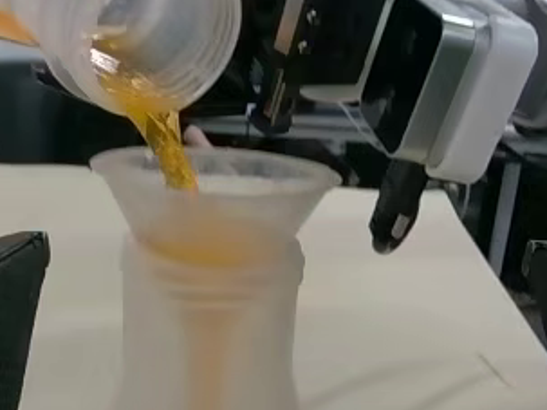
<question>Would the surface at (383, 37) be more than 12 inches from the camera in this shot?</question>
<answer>No.</answer>
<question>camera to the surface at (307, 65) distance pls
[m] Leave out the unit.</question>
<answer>0.200</answer>
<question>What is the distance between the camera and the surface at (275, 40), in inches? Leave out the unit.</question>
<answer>7.8</answer>
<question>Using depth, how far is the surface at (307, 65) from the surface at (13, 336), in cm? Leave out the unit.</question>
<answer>13.4</answer>
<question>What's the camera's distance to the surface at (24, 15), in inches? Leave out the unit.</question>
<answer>6.7</answer>
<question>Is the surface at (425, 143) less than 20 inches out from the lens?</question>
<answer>Yes.</answer>
